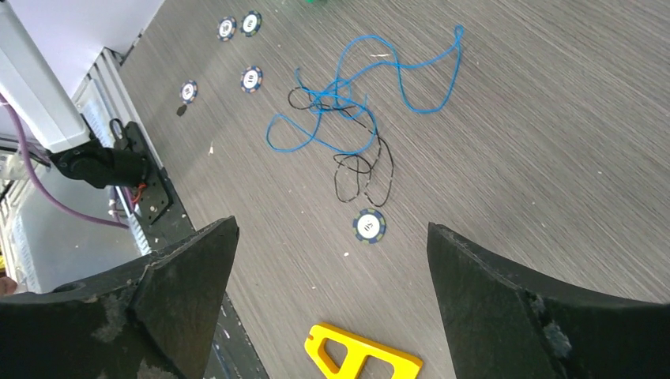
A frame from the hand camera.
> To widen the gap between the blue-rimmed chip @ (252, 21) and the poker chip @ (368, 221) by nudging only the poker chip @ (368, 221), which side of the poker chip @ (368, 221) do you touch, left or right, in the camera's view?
Left
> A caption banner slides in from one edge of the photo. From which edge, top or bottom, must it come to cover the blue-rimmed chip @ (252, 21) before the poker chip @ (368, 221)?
Top
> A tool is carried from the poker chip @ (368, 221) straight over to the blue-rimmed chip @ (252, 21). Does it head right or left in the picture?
Left
